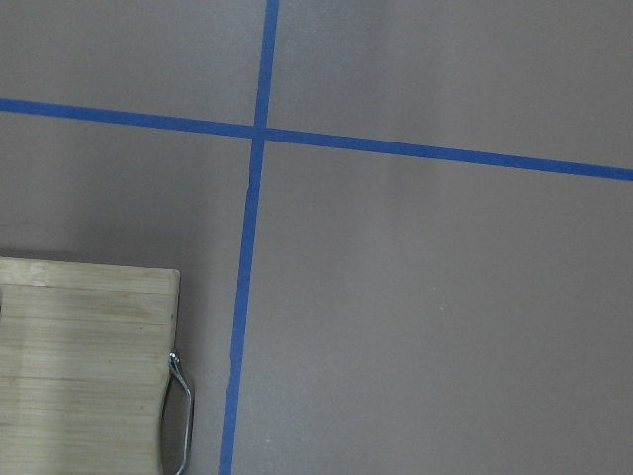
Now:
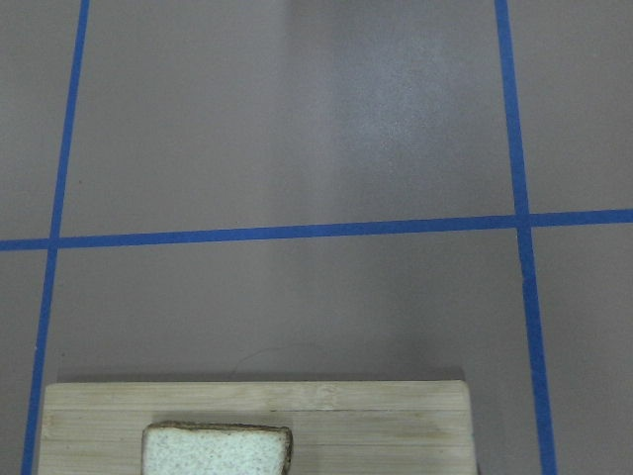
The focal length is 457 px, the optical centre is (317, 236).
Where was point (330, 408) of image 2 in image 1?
[41, 283]
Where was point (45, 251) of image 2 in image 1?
out of view
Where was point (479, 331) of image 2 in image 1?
[201, 227]
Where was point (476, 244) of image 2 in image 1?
[212, 148]
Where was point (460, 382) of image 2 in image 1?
[169, 270]
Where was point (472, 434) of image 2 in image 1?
[172, 315]
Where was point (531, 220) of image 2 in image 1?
[266, 133]
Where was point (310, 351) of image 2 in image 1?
[34, 230]
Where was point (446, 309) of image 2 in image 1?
[175, 205]
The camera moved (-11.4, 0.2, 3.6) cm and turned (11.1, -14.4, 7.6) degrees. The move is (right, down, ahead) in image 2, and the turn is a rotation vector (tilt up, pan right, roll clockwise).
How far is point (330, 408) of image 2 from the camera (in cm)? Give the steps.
Match in image 1: (41, 283)
Lens distortion: small
With the camera's turn undone = (41, 283) rotated by (-11.1, 14.4, -7.6) degrees = (185, 393)
Parallax in x = 185 - 330 = -145 px
Pixels from centre = 185 - 317 = -132 px
Depth = (focal length * move right - pixels from centre * move ahead) / parallax = (457 * (-11.4) - (-132) * 3.6) / (-145) = (-5209.8 - (-475.2)) / (-145) = -4734.6 / (-145) = 32.7 cm
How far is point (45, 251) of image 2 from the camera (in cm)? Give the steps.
Match in image 1: out of view, so can't triangulate
Estimated depth ≈ 41.9 cm
